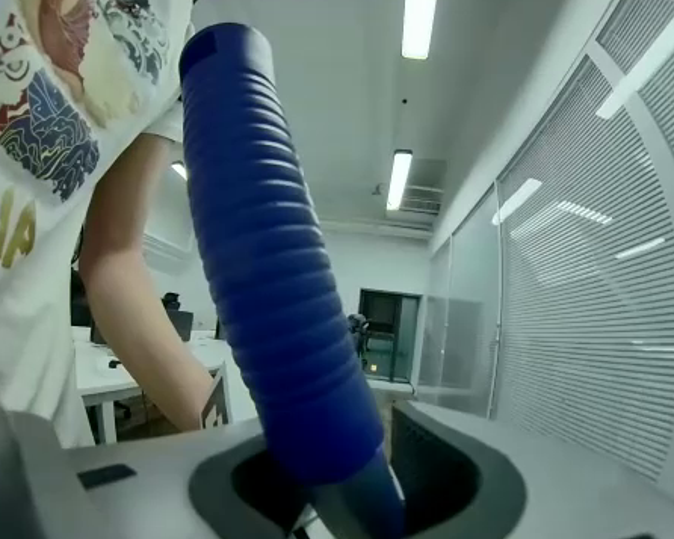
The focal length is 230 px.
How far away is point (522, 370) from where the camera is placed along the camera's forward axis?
3.389 feet

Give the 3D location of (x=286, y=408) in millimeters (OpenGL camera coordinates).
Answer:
(-16, -41, -60)

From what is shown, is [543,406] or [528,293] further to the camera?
[528,293]

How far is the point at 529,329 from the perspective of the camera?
1054 millimetres

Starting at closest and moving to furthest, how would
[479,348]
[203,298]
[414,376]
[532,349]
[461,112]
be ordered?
[532,349] < [479,348] < [461,112] < [414,376] < [203,298]

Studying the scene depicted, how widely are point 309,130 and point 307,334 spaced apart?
3.809 m

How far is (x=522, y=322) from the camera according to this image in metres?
1.149

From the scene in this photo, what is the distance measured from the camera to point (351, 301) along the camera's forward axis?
4.564 m

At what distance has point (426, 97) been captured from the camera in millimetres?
2433

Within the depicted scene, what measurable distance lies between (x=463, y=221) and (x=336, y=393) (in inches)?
117.21

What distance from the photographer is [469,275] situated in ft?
7.167

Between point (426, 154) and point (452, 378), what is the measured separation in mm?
3328

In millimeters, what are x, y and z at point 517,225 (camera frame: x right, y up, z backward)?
(1276, 339, -1336)

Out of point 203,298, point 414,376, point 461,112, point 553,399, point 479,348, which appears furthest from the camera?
point 203,298

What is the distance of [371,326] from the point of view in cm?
464.6

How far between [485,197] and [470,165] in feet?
2.332

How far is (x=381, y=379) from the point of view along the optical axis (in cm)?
442.3

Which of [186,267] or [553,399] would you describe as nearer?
[553,399]

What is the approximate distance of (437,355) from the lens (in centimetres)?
282.5

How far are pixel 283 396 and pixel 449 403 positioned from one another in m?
2.726

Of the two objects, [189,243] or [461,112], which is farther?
[189,243]

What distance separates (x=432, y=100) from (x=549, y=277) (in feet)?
8.828

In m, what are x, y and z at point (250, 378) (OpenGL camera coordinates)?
(-0.027, -0.033, -0.064)
